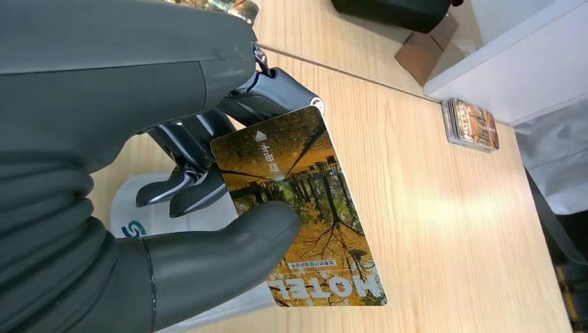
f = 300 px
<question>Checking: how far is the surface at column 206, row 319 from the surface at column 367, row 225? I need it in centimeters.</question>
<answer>14.8</answer>
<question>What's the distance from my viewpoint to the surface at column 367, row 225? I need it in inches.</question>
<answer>10.1</answer>
